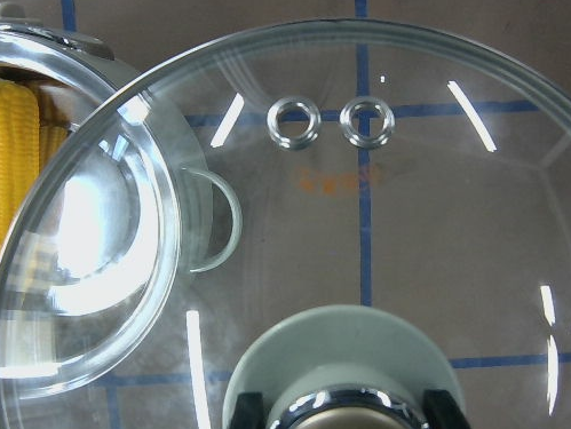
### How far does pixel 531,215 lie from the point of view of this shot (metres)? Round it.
Pixel 531,215 has a depth from the camera of 0.43 meters.

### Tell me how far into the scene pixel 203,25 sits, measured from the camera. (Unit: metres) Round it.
The z-distance from the camera to pixel 203,25 is 0.44 meters.

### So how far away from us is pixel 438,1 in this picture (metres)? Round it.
Pixel 438,1 has a depth from the camera of 0.44 meters.

